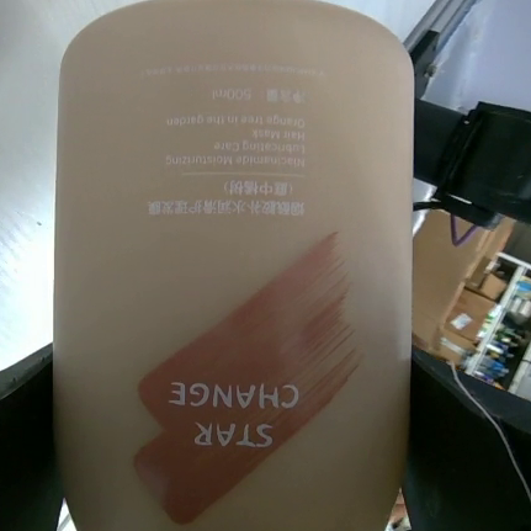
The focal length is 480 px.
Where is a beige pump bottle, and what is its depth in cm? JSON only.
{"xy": [234, 203], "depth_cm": 8.9}
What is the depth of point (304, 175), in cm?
9.1
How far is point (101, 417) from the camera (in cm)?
9.3
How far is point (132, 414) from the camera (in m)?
0.090
